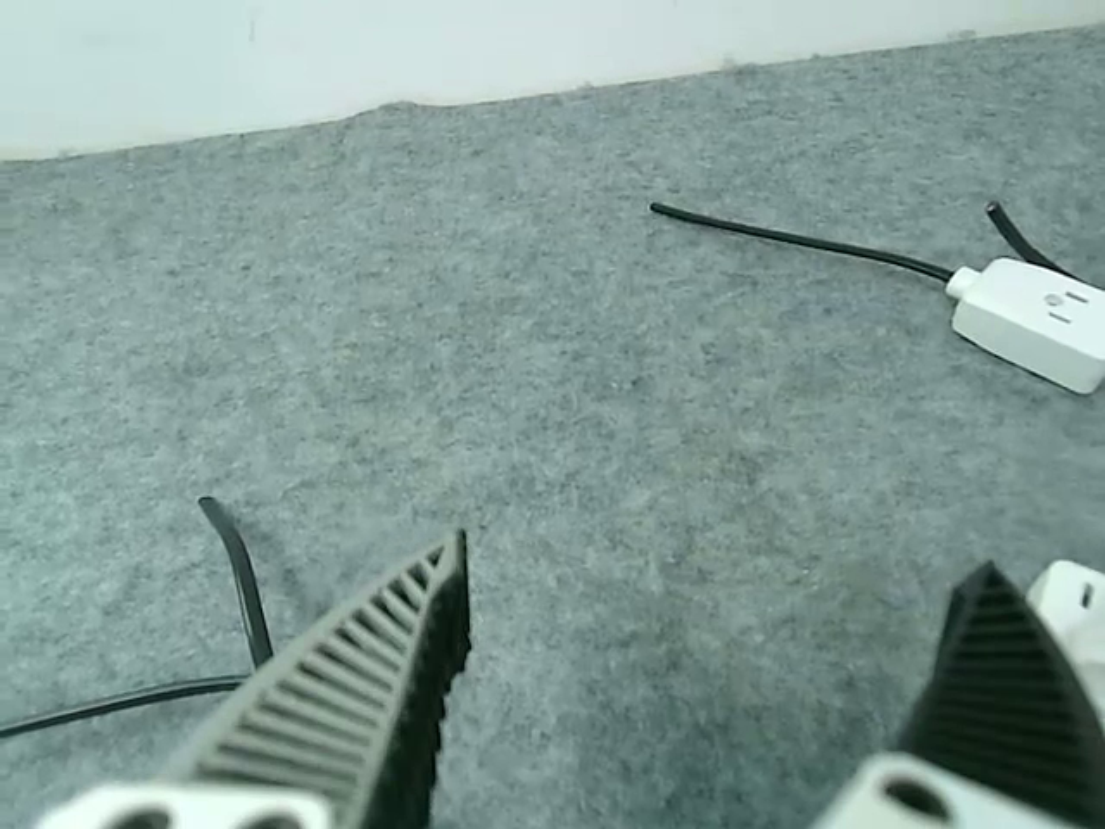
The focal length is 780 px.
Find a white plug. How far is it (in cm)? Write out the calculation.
Position in the image: (1022, 311)
Edge pixels: (1013, 361), (1050, 270)
Size in pixels = sqrt((1050 - 1013)**2 + (361 - 270)**2) = 98 px
Physical size ~ 3.5 cm
Distance from the camera = focal length * physical size / size in pixels = 780 * 3.5 / 98 = 27.9 cm
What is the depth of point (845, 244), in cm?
31.4
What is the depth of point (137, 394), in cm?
30.7
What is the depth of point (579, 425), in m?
0.274
